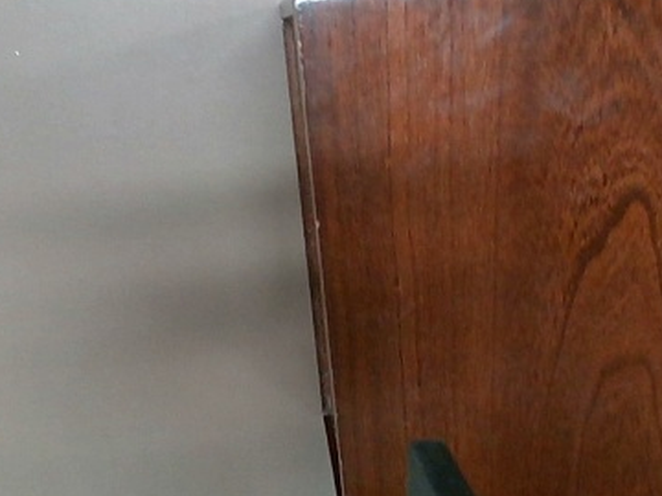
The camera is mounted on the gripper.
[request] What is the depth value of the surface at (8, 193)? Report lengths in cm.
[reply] 53.2 cm
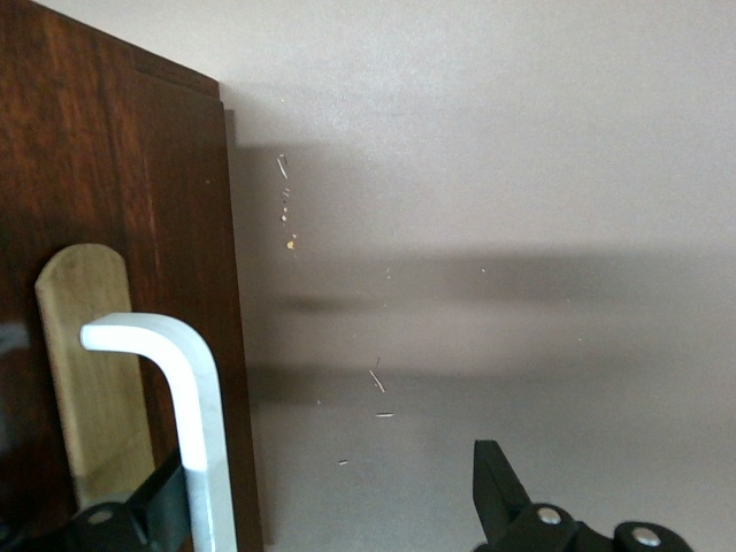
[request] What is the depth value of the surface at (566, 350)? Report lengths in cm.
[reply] 26.4 cm
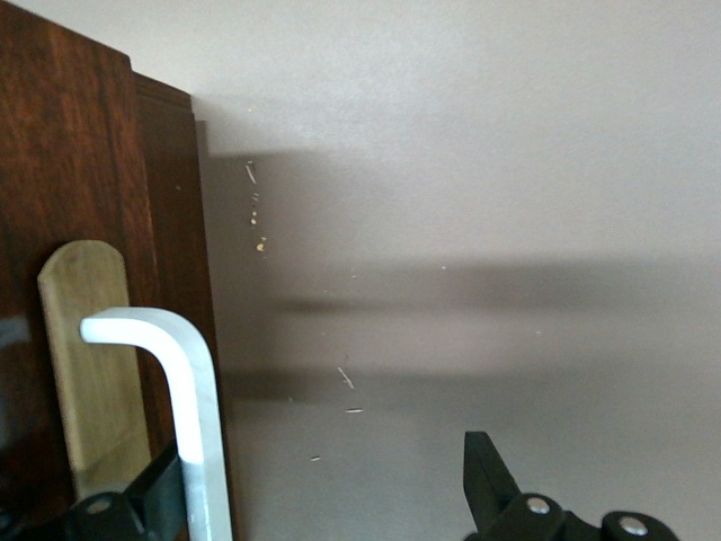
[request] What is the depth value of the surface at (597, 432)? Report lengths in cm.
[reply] 27.3 cm
